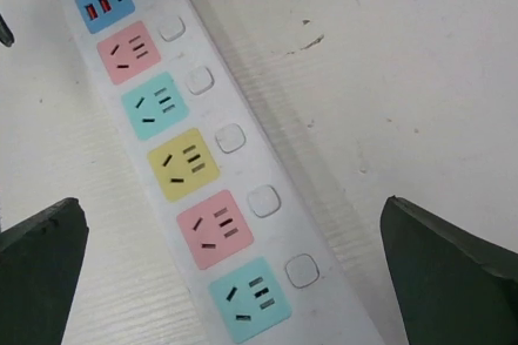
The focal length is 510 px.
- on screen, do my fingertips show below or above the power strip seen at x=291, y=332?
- Above
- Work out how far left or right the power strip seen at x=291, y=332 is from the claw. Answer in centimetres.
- 2.8 cm right
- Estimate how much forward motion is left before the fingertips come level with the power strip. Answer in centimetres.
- Approx. 1.0 cm
